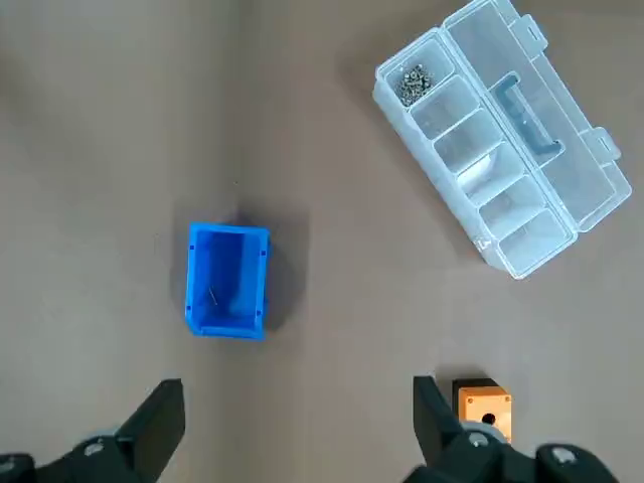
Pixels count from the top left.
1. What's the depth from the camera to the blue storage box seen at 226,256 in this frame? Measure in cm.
The blue storage box seen at 226,256 sits about 63.7 cm away.
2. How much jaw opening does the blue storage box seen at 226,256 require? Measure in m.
0.112 m, roughly.
